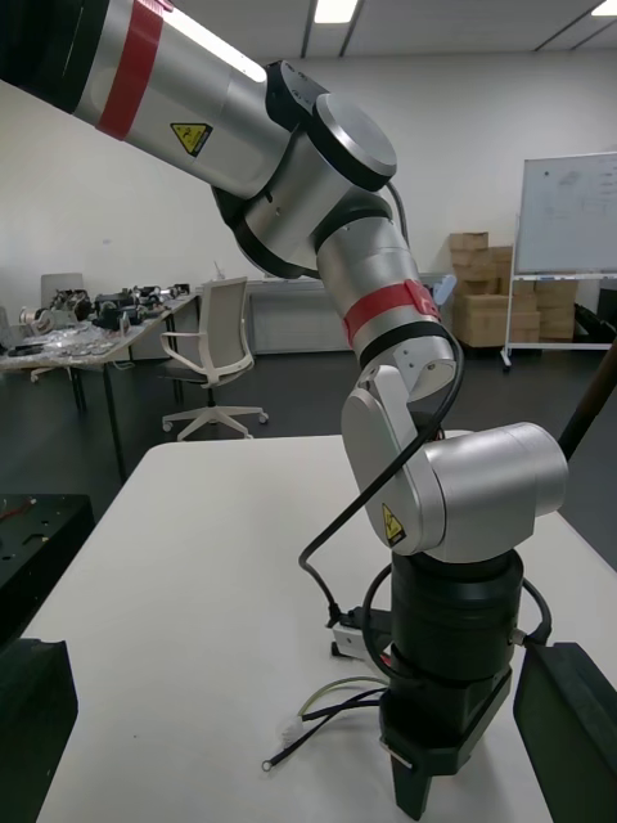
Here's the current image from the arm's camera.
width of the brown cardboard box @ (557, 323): 29.1 cm
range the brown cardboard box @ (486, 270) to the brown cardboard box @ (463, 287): 25.7 cm
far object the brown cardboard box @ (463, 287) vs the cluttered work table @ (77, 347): The brown cardboard box
